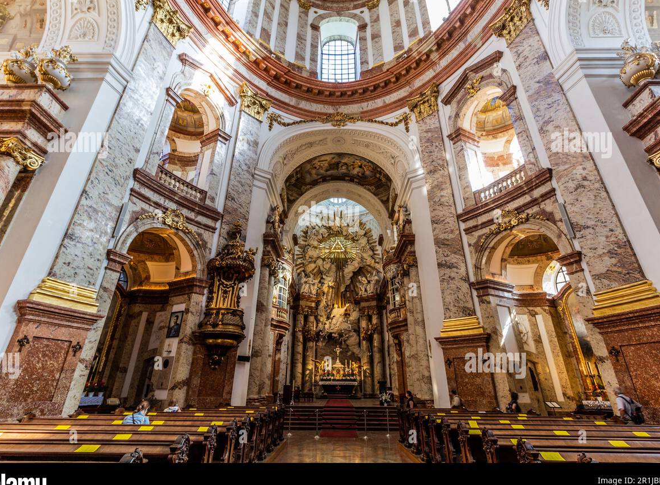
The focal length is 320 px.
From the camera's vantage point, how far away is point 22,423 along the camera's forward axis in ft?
12.7

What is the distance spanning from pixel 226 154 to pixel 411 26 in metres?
10.1

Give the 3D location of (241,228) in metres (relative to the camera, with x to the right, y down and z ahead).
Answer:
(-2.79, -0.43, 9.92)

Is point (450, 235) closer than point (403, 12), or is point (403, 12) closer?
point (450, 235)

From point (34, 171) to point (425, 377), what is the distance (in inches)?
434

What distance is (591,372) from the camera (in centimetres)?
1019

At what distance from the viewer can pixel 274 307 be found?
15074 mm

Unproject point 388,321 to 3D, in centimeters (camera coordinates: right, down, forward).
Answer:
(288, 395, 1565)

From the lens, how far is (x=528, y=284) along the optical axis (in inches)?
456

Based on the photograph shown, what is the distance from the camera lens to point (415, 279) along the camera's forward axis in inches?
446

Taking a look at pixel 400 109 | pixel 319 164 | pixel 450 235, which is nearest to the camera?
pixel 450 235

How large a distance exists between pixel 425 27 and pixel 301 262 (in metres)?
14.0

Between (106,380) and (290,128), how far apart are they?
10.9 m

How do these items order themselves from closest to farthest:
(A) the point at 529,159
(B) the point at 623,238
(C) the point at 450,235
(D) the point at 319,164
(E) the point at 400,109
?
(B) the point at 623,238 → (A) the point at 529,159 → (C) the point at 450,235 → (E) the point at 400,109 → (D) the point at 319,164

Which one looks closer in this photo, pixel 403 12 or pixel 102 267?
pixel 102 267

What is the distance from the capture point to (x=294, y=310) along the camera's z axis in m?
19.6

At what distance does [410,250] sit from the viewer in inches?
451

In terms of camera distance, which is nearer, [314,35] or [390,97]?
[390,97]

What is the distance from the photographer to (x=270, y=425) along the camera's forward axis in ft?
22.4

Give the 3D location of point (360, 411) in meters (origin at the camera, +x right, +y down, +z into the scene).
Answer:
(1.11, 6.16, 11.48)

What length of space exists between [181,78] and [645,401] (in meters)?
13.0

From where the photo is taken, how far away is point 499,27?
9.60 metres
